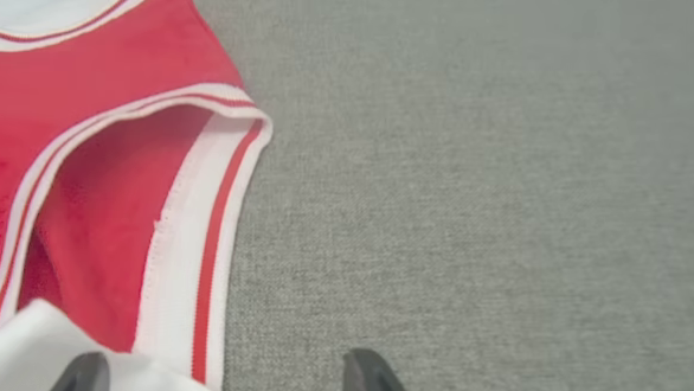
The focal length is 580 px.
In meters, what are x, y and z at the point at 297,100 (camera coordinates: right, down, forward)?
(-0.016, -0.030, 0.198)

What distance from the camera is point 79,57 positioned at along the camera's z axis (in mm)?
198

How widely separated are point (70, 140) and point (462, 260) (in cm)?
10.8

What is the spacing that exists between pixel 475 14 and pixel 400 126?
0.065 metres

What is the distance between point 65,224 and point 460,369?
10.6 centimetres

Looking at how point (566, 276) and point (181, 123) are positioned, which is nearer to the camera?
point (566, 276)

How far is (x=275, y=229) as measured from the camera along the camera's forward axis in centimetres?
16.0

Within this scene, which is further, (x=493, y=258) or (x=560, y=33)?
(x=560, y=33)

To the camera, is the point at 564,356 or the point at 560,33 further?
the point at 560,33

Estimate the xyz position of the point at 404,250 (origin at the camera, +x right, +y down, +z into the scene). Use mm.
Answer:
(14, 14, 157)

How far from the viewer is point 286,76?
20.7 centimetres

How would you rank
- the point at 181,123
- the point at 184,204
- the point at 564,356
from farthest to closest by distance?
the point at 181,123 > the point at 184,204 > the point at 564,356

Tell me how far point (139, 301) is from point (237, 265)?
0.090 ft

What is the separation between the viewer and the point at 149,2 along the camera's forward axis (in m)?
0.215

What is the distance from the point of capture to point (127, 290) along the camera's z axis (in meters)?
0.142

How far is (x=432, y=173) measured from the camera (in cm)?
17.5

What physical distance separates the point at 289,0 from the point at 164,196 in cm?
11.2

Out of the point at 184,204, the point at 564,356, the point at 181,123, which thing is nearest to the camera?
the point at 564,356

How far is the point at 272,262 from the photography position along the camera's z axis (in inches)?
6.02

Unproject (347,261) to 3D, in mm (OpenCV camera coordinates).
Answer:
(0, 17, 154)

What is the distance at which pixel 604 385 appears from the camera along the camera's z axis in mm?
135

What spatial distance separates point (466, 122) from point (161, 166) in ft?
0.297

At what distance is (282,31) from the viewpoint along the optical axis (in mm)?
228
